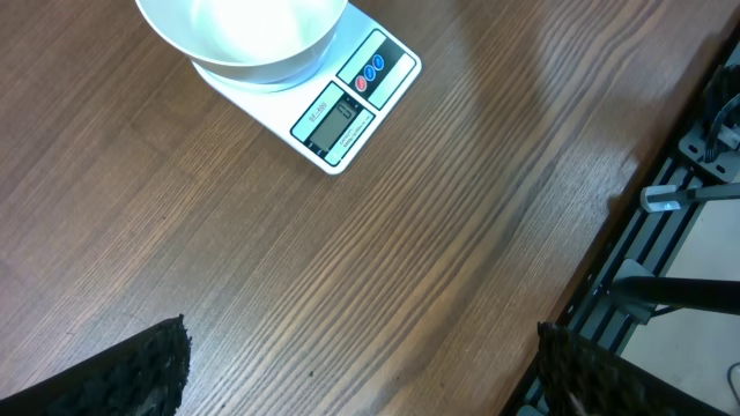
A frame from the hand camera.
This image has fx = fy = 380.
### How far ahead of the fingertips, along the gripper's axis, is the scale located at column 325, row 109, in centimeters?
Around 29.3 cm forward.

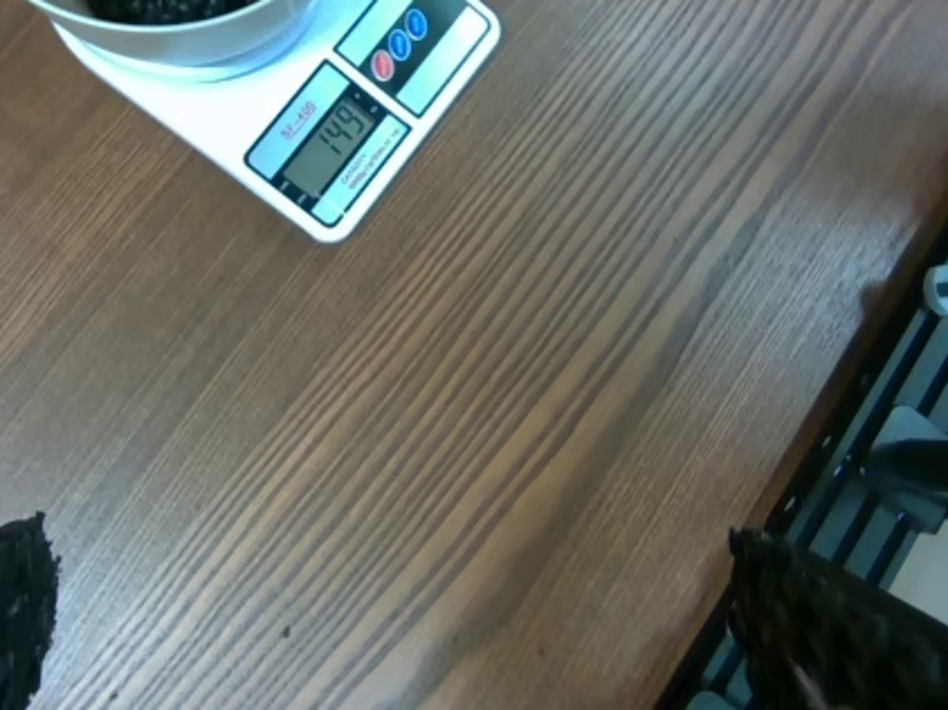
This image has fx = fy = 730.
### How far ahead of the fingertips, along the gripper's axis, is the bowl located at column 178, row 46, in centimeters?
Around 23.4 cm forward.

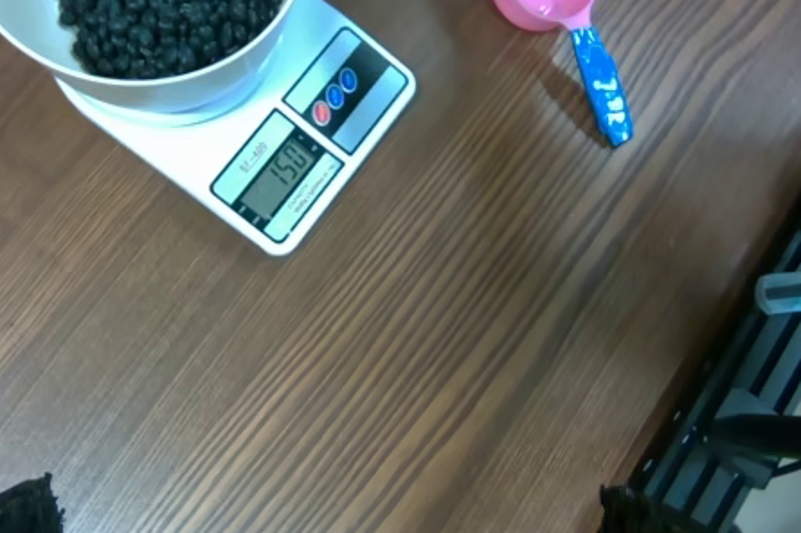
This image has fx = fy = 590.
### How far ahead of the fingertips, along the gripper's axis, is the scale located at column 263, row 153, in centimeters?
Around 28.9 cm forward.

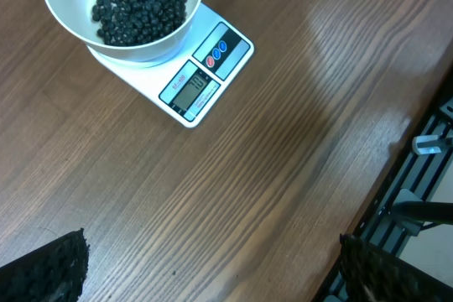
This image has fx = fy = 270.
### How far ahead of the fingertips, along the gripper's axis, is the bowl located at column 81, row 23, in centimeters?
Around 27.8 cm forward.

